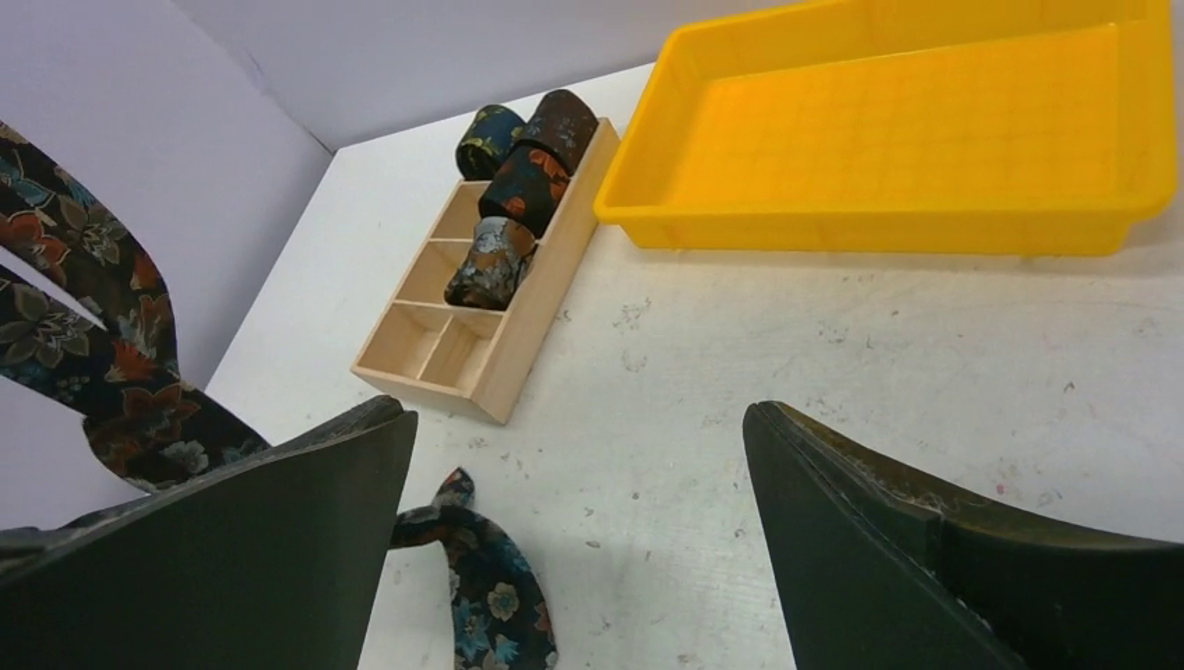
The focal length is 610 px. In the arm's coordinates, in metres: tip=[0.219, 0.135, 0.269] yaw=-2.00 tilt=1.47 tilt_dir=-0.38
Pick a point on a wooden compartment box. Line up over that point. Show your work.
Wooden compartment box: at (446, 356)
Spot straight below the gripper: (787, 598)
Gap right in the picture ≈ -0.262 m
Gap up in the picture ≈ 0.226 m
Picture right, in the arm's axes = (cos(yaw), sin(yaw)) = (cos(-2.00), sin(-2.00)) = (-0.416, -0.909)
Picture up, in the arm's axes = (-sin(yaw), cos(yaw)) = (0.909, -0.416)
Move = gap right × picture right + gap up × picture up = -0.262 × (-0.416, -0.909) + 0.226 × (0.909, -0.416) = (0.314, 0.144) m
New position = tip + move = (0.219, 0.135) + (0.314, 0.144) = (0.533, 0.279) m
Distance to move = √(0.314² + 0.144²) = 0.345 m
Lined up before the move (within 0.02 m)? 0.345 ≥ 0.02, so no
